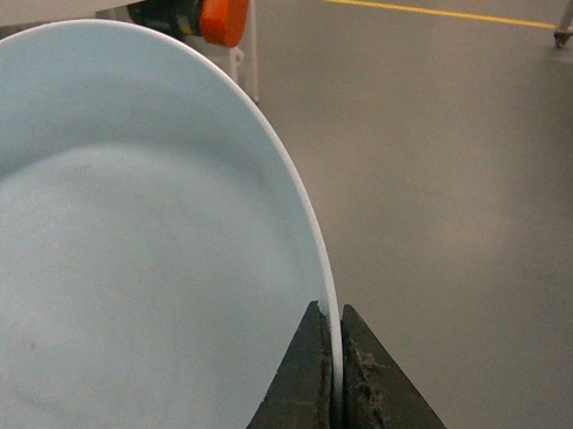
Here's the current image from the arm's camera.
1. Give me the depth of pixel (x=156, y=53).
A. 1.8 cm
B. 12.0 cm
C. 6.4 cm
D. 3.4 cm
B
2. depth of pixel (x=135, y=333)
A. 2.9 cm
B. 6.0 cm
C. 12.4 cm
C
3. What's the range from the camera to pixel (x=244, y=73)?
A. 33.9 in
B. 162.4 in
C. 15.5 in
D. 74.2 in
D
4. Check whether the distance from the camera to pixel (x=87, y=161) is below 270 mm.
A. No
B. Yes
B
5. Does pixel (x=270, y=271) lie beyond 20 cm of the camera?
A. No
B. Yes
A
